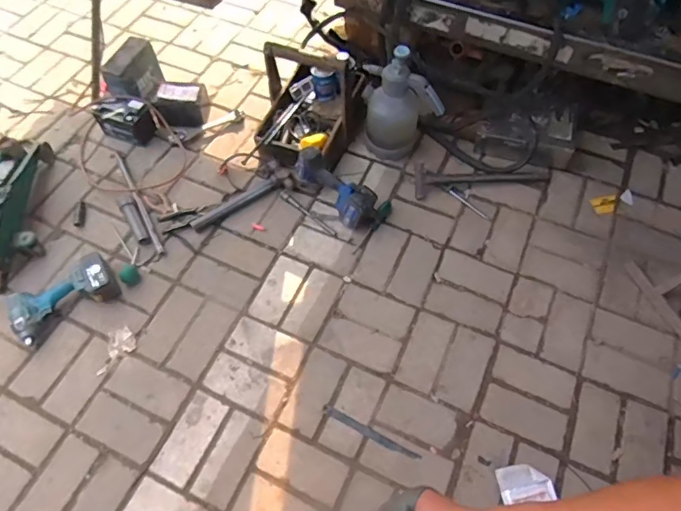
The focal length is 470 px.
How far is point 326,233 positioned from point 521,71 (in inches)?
32.37

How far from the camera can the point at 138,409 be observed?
1055 mm

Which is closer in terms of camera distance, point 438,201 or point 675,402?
point 675,402

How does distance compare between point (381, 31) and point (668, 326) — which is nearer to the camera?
point (668, 326)

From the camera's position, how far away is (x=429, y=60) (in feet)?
4.632

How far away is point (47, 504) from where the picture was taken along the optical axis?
0.955 meters

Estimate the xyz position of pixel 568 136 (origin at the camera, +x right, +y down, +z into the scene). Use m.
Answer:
(0.638, -0.333, 1.321)

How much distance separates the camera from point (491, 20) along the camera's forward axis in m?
1.252

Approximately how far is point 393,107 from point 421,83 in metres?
0.117

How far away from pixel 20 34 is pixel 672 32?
2035mm

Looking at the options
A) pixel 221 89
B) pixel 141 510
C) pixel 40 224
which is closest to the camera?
pixel 141 510

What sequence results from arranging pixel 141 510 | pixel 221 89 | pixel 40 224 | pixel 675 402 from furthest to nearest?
pixel 221 89
pixel 40 224
pixel 675 402
pixel 141 510

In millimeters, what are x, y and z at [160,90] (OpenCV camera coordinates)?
(-533, -490, 1404)

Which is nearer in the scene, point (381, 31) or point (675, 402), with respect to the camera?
point (675, 402)

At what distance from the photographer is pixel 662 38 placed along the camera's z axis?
1.162 meters

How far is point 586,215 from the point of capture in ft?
4.205

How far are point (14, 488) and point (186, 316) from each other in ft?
1.576

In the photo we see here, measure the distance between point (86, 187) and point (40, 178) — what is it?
13.7 centimetres

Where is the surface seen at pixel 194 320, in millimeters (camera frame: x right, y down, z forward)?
(-359, 159, 1163)

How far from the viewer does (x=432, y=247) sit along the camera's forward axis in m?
1.254

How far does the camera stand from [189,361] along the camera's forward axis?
3.629 feet

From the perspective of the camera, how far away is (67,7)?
5.682 ft

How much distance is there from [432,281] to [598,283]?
0.419m
